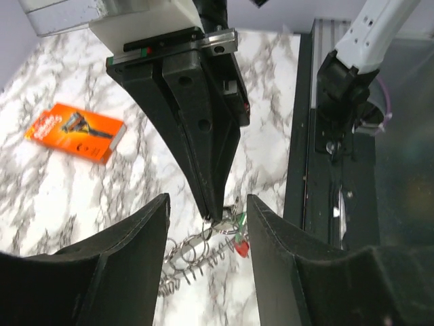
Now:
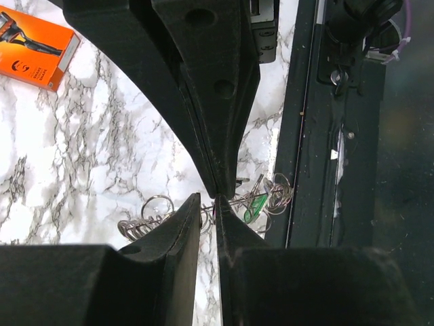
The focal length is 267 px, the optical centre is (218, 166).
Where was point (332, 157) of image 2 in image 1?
[335, 215]
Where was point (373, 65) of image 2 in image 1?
[364, 137]
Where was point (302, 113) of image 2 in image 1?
[304, 178]
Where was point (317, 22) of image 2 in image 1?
[312, 107]
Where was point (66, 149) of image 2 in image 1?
[107, 209]
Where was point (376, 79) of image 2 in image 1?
[367, 147]
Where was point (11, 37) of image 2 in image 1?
[79, 128]
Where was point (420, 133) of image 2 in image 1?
[416, 192]
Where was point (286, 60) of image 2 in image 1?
[287, 135]
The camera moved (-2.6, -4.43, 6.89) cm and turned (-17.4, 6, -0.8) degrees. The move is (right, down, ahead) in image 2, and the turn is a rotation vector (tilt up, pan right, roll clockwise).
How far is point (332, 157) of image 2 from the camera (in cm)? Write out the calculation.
In image 1: (335, 215)
Lens distortion: small
With the camera's turn undone = (335, 215) rotated by (17.4, -6, 0.8) degrees = (302, 134)
Parallax in x = 302 − 332 = -30 px
Pixels from centre = 302 − 218 = 84 px
Depth = (focal length × move right − pixels from centre × move ahead) / parallax = (267 × (-2.6) − 84 × 6.89) / (-30) = (-694.2 − 578.76) / (-30) = -1272.96 / (-30) = 42.4 cm
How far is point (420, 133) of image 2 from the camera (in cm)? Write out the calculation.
In image 1: (416, 192)
Lens distortion: small
With the camera's turn undone = (416, 192) rotated by (17.4, -6, 0.8) degrees = (378, 113)
Parallax in x = 378 − 420 = -42 px
Pixels from centre = 378 − 218 = 160 px
Depth = (focal length × move right − pixels from centre × move ahead) / parallax = (267 × (-2.6) − 160 × 6.89) / (-42) = (-694.2 − 1102.4) / (-42) = -1796.6 / (-42) = 42.8 cm
